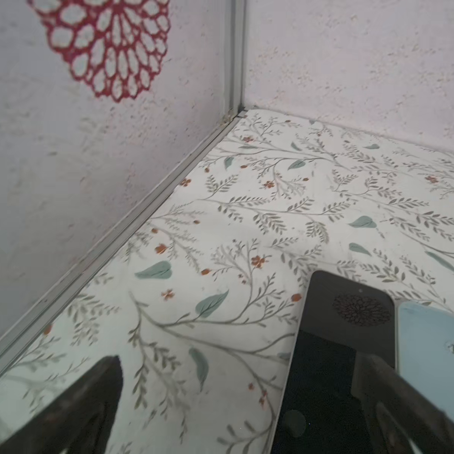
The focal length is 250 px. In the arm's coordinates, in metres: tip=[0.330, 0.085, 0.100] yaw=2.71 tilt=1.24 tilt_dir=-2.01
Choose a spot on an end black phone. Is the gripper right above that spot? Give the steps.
End black phone: pixel (322, 373)
Where the gripper would land: (240, 419)
Error right in the image ≈ 0.057 m
Error up in the image ≈ 0.023 m
Image right, in the arm's axes = (cos(yaw), sin(yaw)) = (cos(2.71), sin(2.71)) = (-0.908, 0.418)
Image up, in the arm's axes = (-sin(yaw), cos(yaw)) = (-0.418, -0.908)
Move = error right · image right + error up · image up = 0.057 · (-0.908, 0.418) + 0.023 · (-0.418, -0.908) = (-0.061, 0.003) m
Target = tip + move = (0.330, 0.085) + (-0.061, 0.003) = (0.269, 0.088) m
Distance to move = √((-0.061)² + 0.003²) = 0.061 m
Lined up (within 0.02 m)? 0.061 ≥ 0.02, so no
